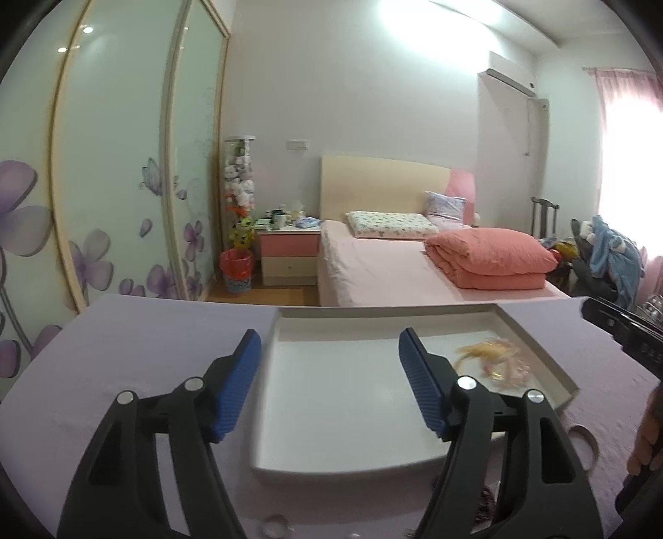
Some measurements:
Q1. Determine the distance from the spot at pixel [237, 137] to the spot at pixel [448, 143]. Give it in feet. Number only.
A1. 6.1

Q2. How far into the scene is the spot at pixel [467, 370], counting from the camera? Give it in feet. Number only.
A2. 0.8

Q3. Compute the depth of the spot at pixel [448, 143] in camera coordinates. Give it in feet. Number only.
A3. 6.5

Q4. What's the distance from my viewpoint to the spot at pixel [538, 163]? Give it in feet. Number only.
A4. 6.9

